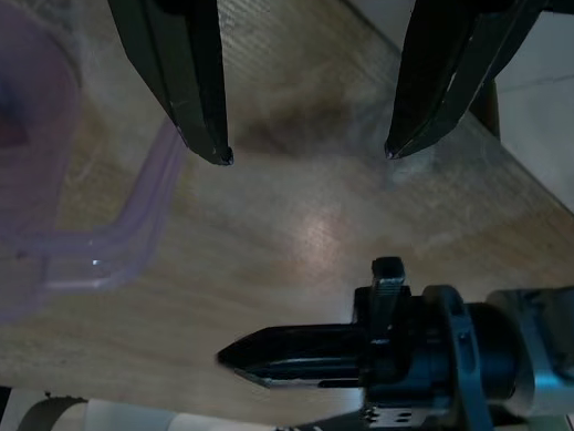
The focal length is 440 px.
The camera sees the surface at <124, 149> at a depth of 10 inches.
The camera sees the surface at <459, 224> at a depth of 13 inches.
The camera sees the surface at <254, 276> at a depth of 15 inches.
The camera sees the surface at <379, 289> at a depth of 8 inches.
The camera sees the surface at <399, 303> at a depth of 9 inches.
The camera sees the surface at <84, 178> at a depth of 10 inches.
